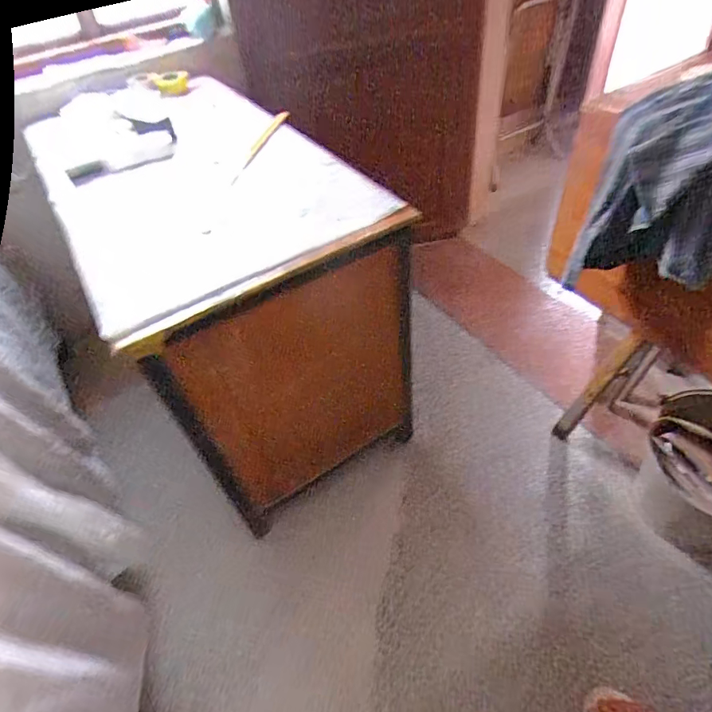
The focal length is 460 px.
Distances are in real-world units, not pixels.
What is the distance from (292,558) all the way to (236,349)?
73.8 cm

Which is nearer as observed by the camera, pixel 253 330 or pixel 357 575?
pixel 253 330

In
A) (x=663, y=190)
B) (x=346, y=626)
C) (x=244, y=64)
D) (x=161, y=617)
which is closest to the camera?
(x=663, y=190)

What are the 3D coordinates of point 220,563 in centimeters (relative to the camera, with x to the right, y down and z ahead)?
(-36.7, 56.1, 124.4)

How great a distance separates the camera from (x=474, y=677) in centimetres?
107.9

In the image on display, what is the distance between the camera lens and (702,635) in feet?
3.55

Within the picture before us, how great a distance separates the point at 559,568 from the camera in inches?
48.33

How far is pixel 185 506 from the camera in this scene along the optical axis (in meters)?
1.40

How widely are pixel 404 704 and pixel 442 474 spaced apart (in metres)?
0.58

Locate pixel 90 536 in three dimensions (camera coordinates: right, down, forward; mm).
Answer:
(-541, 367, 936)

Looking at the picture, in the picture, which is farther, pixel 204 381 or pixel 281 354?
pixel 281 354

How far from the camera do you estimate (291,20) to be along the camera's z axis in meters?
1.27

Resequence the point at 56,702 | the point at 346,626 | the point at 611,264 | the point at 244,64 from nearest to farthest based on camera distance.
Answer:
the point at 56,702 → the point at 611,264 → the point at 346,626 → the point at 244,64

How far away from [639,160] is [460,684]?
1.16 m

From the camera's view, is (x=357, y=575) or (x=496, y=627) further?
(x=357, y=575)

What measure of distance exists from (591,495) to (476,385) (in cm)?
51.1

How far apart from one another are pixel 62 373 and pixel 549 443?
1572 millimetres

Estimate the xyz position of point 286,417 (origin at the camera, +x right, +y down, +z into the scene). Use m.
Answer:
(-0.162, 0.144, 1.070)

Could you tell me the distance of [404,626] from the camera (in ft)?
3.79

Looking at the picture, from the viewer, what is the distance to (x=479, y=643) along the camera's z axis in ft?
3.68

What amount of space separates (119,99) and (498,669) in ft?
6.14

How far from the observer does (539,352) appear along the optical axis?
68.86 inches

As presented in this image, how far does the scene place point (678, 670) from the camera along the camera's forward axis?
104.7 centimetres
